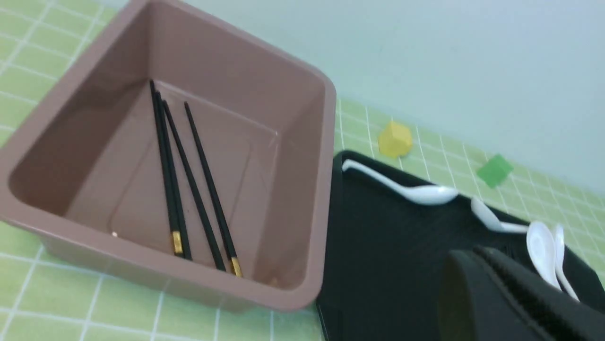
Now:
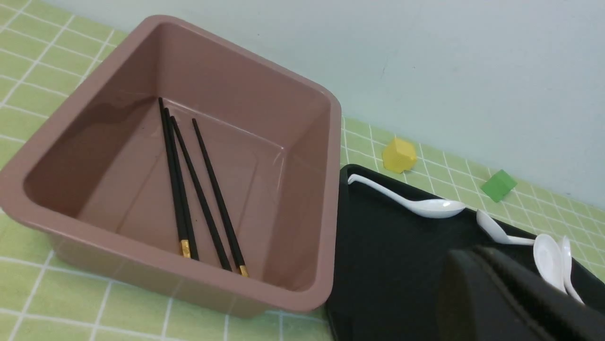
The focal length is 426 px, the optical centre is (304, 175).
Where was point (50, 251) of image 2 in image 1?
[40, 245]
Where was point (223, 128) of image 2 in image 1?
[216, 112]
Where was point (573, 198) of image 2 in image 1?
[569, 182]
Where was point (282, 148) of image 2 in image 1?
[276, 132]
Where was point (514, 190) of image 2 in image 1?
[510, 175]
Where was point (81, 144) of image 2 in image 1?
[68, 136]
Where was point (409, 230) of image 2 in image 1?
[403, 218]
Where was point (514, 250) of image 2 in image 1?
[508, 238]
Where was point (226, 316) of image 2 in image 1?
[217, 310]
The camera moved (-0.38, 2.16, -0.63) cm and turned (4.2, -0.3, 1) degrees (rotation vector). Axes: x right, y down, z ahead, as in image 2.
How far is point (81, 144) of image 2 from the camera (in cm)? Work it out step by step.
Match in image 1: (68, 136)
Lens distortion: small
With the camera's turn undone = (68, 136) rotated by (-4.2, 0.3, -1) degrees = (71, 171)
Shift in y = 171 - 144 = 27 px
Pixels from centre = 171 - 175 = -4 px
Depth = (focal length * move down - pixels from centre * move ahead) / shift = (426 * 2.16 - (-4) * (-0.63)) / 27 = (920.16 - 2.52) / 27 = 917.64 / 27 = 34.0 cm
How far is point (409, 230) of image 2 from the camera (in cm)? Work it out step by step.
Match in image 1: (403, 218)
Lens distortion: small
With the camera's turn undone = (403, 218) rotated by (-4.2, 0.3, -1) degrees = (407, 248)
Shift in y = 248 - 230 = 18 px
Pixels from centre = 248 - 175 = 73 px
Depth = (focal length * move down - pixels from centre * move ahead) / shift = (426 * 2.16 - 73 * (-0.63)) / 18 = (920.16 - (-45.99)) / 18 = 966.15 / 18 = 53.7 cm
